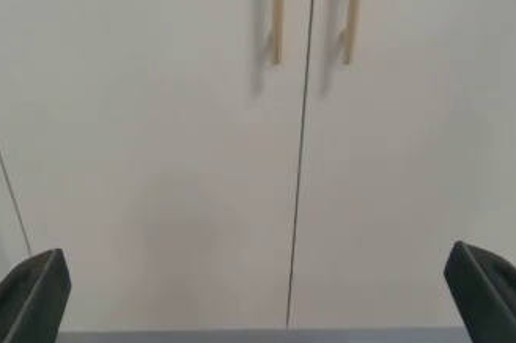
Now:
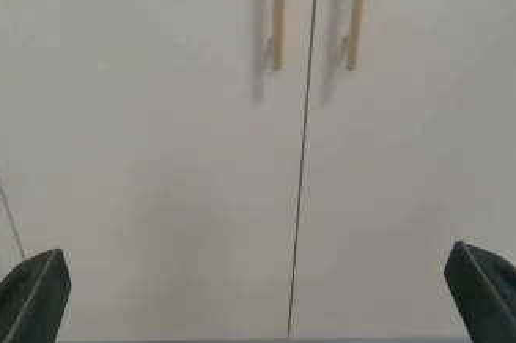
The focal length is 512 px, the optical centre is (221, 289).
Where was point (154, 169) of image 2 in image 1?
[156, 161]
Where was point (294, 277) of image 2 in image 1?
[293, 268]
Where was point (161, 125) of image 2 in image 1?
[163, 117]
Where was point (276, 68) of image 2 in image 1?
[275, 62]
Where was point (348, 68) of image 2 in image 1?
[345, 62]
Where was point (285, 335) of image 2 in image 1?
[283, 326]
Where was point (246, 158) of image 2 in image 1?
[245, 150]
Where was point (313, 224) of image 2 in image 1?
[311, 215]
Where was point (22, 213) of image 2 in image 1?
[27, 204]
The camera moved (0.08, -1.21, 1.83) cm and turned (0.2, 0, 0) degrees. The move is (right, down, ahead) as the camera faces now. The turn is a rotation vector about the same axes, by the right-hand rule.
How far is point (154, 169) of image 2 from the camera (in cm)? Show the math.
In image 1: (156, 161)
Lens distortion: small
Without the rotation = (156, 161) rotated by (-0.2, 0, 0) degrees = (156, 163)
Disparity in y = 163 - 169 = -6 px, too small to triangulate
Depth by eye ≈ 68.4 cm
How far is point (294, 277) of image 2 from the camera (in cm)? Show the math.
In image 1: (293, 268)
Lens distortion: small
Without the rotation = (293, 268) rotated by (-0.2, 0, 0) degrees = (293, 270)
Disparity in y = 270 - 277 = -7 px, too small to triangulate
Depth by eye ≈ 80.9 cm
